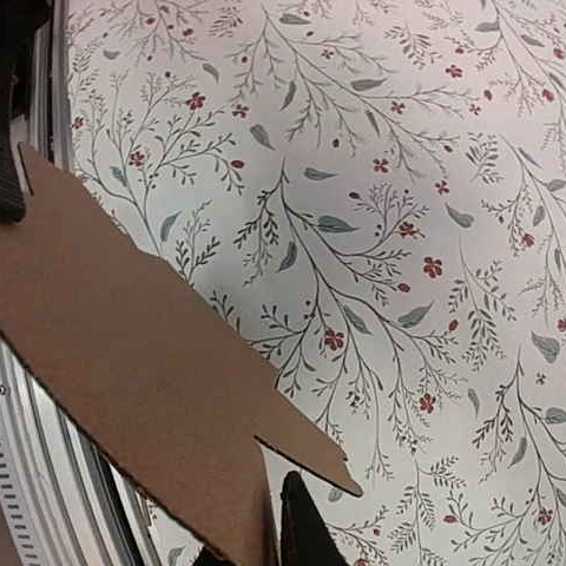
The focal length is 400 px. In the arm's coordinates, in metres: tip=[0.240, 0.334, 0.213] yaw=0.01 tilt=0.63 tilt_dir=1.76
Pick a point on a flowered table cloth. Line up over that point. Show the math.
Flowered table cloth: pixel (390, 185)
Spot straight below the gripper: (302, 401)
Offset right in the picture ≈ 0.080 m
Offset up in the picture ≈ 0.166 m
Picture right, in the arm's axes = (cos(yaw), sin(yaw)) = (cos(0.01), sin(0.01)) = (1.000, 0.010)
Picture up, in the arm's axes = (-sin(yaw), cos(yaw)) = (-0.010, 1.000)
Move = offset right × picture right + offset up × picture up = 0.080 × (1.000, 0.010) + 0.166 × (-0.010, 1.000) = (0.078, 0.167) m
New position = tip + move = (0.240, 0.334) + (0.078, 0.167) = (0.318, 0.501) m
Length of the move = √(0.078² + 0.167²) = 0.184 m
Lined up before the move (within 0.02 m)? 0.184 ≥ 0.02, so no
